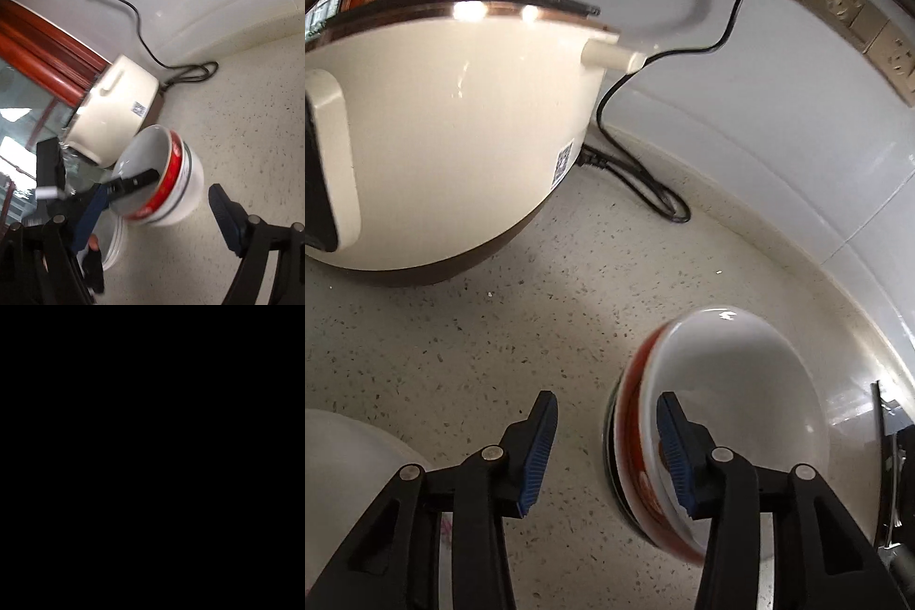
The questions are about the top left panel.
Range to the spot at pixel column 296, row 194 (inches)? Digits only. 4.1
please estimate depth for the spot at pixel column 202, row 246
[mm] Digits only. 158
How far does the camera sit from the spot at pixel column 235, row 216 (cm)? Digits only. 7.7
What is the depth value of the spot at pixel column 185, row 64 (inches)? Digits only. 14.9
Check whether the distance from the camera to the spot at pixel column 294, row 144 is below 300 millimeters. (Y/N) Y
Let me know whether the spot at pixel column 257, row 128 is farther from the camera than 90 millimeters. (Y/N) Y
